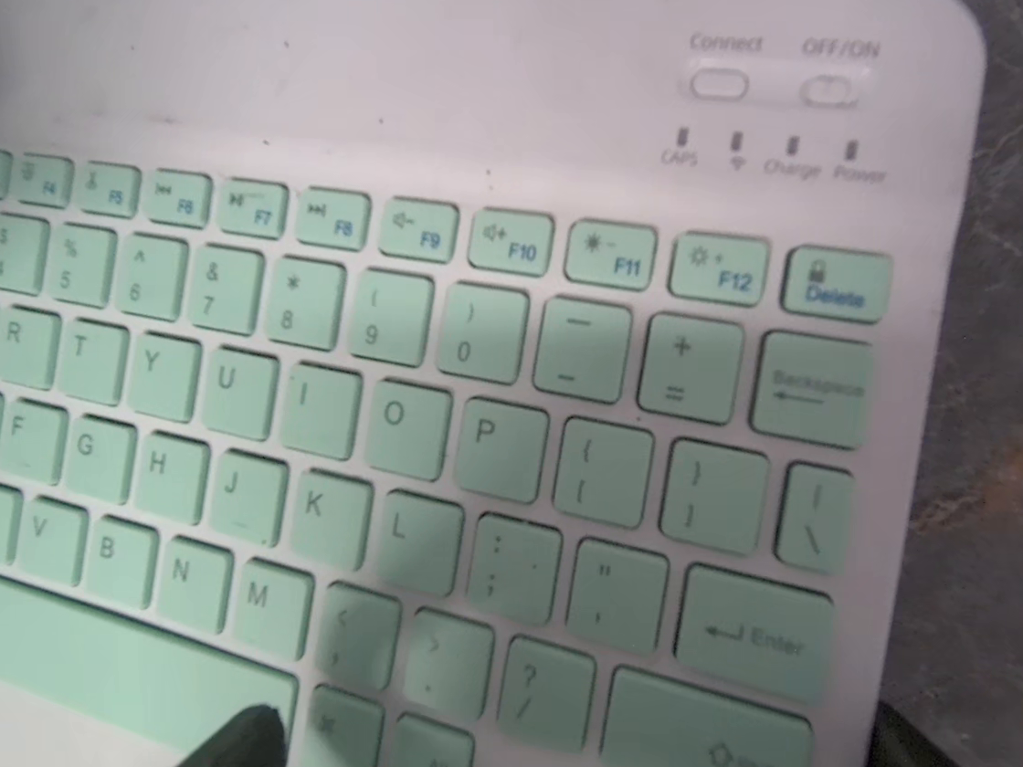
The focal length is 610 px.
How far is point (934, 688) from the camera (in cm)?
11.2
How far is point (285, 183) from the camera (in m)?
0.112
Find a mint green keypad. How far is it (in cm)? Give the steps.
Pixel: (517, 550)
Edge pixels: (473, 563), (556, 576)
Size in pixels = √((556 - 473)² + (576 - 563)²) = 84 px
Real size ≈ 1.4 cm
Distance from the camera = focal length · real size / size in pixels = 610 · 1.4 / 84 = 10.2 cm
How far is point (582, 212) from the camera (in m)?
0.100
